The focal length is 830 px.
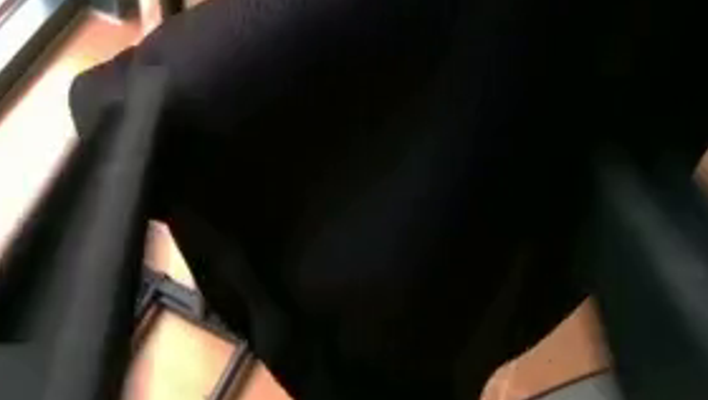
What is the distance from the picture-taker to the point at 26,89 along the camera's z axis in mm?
1437

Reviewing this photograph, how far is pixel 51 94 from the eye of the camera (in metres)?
1.434

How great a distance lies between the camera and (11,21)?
4.754ft

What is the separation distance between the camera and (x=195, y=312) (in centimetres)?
121.9
